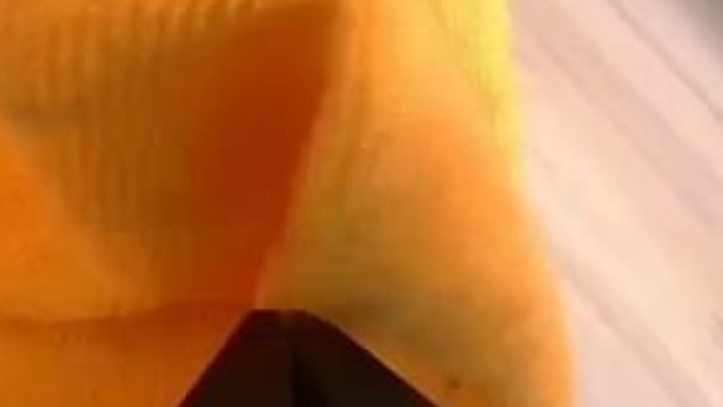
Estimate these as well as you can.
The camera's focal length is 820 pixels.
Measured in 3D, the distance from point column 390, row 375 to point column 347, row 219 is 28mm.
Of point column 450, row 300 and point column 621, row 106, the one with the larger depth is point column 621, row 106.
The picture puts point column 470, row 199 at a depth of 117mm.
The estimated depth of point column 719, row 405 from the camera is 197mm.
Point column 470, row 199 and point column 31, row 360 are 78mm apart.
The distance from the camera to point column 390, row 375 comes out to 86mm.
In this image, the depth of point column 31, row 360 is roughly 133mm.
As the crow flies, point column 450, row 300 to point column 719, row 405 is 106mm.
